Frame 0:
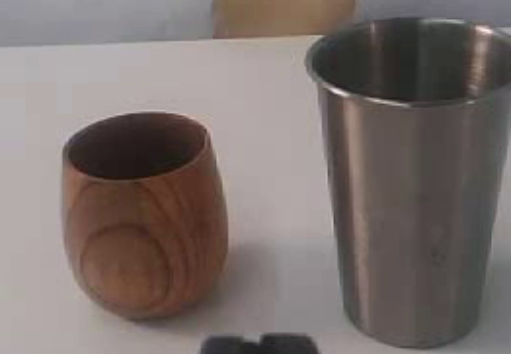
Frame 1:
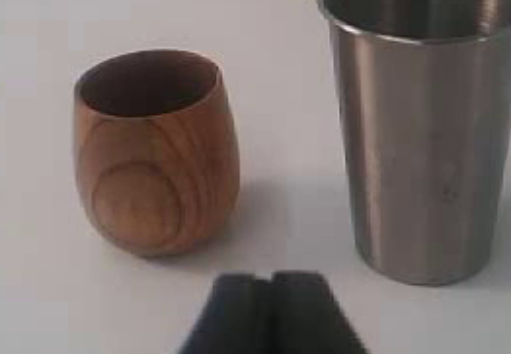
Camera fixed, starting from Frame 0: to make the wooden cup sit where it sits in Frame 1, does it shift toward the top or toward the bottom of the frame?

toward the top

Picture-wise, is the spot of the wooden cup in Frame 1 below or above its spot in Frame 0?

above

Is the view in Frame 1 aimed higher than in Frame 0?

no

